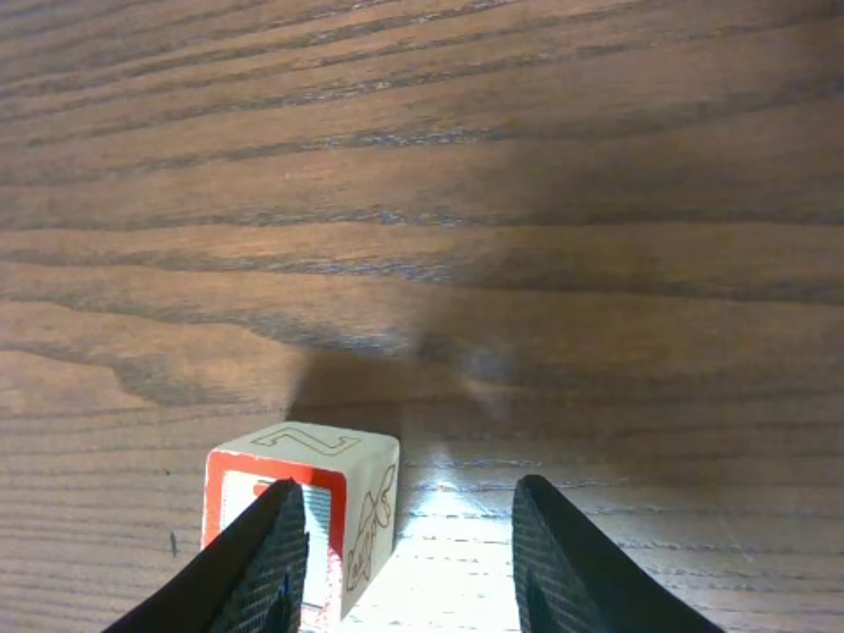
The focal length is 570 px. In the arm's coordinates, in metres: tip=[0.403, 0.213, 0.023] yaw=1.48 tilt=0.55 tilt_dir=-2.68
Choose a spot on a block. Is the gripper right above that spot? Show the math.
Block: at (343, 463)
Going straight down, the gripper lands at: (448, 476)
Error right in the picture ≈ -0.014 m
Error up in the picture ≈ 0.008 m
Picture right, in the arm's axes = (cos(yaw), sin(yaw)) = (cos(1.48), sin(1.48)) = (0.091, 0.996)
Picture up, in the arm's axes = (-sin(yaw), cos(yaw)) = (-0.996, 0.091)
Move = error right × picture right + error up × picture up = -0.014 × (0.091, 0.996) + 0.008 × (-0.996, 0.091) = (-0.009, -0.013) m
Target = tip + move = (0.403, 0.213) + (-0.009, -0.013) = (0.394, 0.200) m
Length of the move = √((-0.009)² + (-0.013)²) = 0.016 m
Lined up (within 0.02 m)? 0.016 < 0.02, so yes
